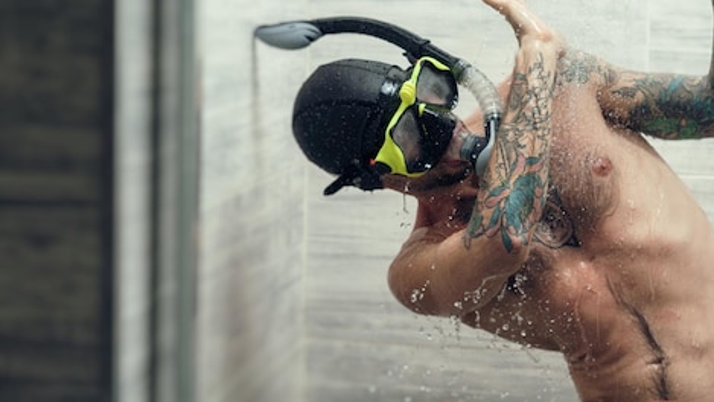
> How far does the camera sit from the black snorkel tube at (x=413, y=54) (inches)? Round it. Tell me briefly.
From the viewpoint of this photo, the black snorkel tube at (x=413, y=54) is 84 inches away.
